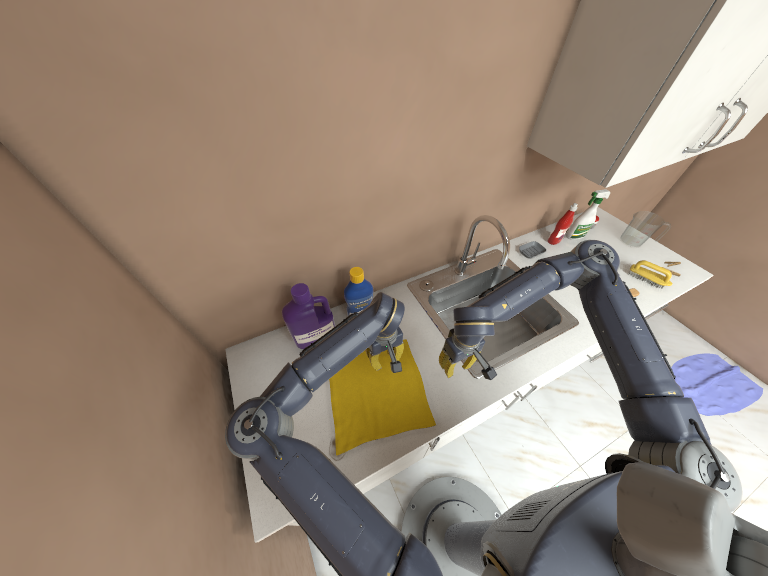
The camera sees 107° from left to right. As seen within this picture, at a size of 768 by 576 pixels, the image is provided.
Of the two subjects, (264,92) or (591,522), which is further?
(264,92)

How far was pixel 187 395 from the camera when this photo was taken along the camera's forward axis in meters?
0.788

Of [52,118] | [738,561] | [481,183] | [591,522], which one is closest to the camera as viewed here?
[738,561]

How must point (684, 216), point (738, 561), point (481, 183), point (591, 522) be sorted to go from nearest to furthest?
point (738, 561)
point (591, 522)
point (481, 183)
point (684, 216)

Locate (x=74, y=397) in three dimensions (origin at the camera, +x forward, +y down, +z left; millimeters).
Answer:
(444, 171, 483)

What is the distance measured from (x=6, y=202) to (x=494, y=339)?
1452 millimetres

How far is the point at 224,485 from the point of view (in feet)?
2.633

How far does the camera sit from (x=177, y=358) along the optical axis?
811 millimetres

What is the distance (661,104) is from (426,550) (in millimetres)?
1096

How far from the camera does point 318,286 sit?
1091 mm

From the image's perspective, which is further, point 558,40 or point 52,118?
point 558,40

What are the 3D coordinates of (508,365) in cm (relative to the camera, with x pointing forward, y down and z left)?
(104.7, 28.5, -45.8)

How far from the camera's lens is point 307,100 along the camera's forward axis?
650 millimetres

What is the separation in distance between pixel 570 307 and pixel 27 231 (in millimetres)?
1586

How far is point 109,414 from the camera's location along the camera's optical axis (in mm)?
499

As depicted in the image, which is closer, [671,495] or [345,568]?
[671,495]

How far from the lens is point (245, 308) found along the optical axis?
39.40 inches

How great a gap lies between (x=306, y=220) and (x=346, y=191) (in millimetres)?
150

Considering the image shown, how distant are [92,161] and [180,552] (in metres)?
0.773

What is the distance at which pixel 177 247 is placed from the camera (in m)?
0.747

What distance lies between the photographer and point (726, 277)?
6.290ft

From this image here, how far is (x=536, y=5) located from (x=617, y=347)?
0.870m

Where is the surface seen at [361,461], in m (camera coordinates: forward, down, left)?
(0.852, 0.519, 0.067)
